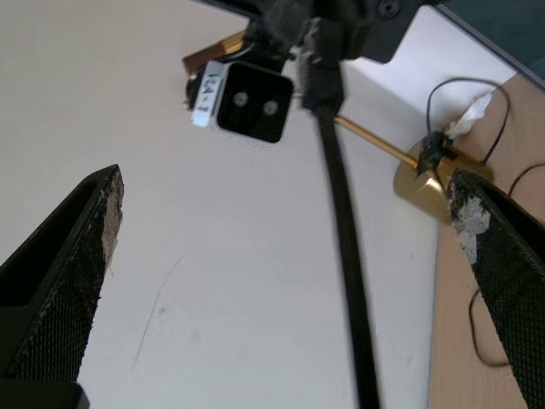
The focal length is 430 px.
[request] So how far away from us is the surface at 270,105 in this picture? Answer in a sentence.
[reply] The camera is 0.256 m from the surface at 270,105.
[request] Given the surface at 333,331 and the surface at 468,205, return the one closer to the camera. Tell me briefly.
[reply] Going with the surface at 468,205.
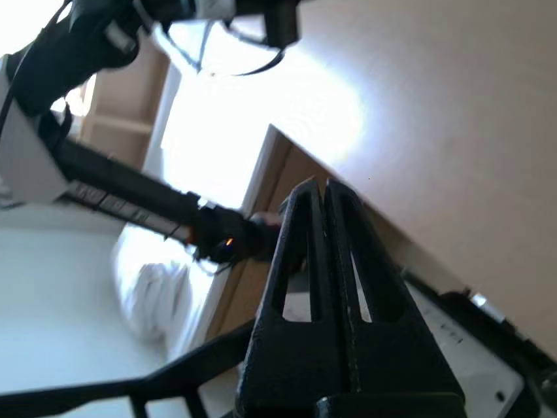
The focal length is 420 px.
[request] So how far away from us is the surface at 49,329 in this picture? Answer in a sentence.
[reply] The camera is 1.830 m from the surface at 49,329.
[request] Given the surface at 502,78 and the surface at 34,350, return the one closer to the camera. Tell me briefly.
[reply] Going with the surface at 502,78.
